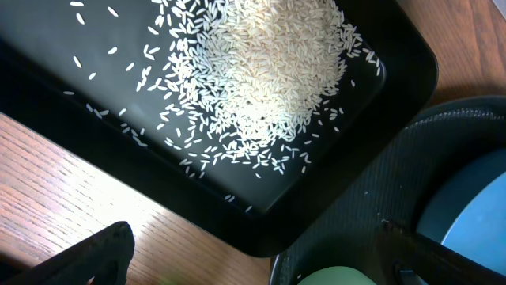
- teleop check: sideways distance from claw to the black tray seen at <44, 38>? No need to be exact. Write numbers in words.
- Left thirteen centimetres
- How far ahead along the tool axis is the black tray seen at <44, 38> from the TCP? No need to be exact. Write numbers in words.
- Ten centimetres
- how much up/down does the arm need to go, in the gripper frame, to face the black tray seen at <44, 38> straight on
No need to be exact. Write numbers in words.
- Up six centimetres
